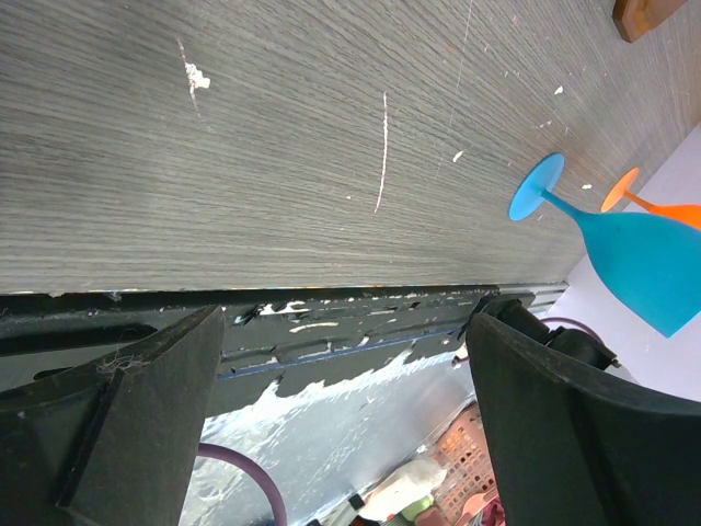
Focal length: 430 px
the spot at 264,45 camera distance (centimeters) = 15.9
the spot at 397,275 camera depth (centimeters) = 34.7
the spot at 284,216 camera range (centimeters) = 22.3
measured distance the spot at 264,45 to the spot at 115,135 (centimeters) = 6.3
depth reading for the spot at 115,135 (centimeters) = 14.6
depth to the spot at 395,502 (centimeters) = 86.3
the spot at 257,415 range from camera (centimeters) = 34.1
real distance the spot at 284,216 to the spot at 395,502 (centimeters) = 82.6
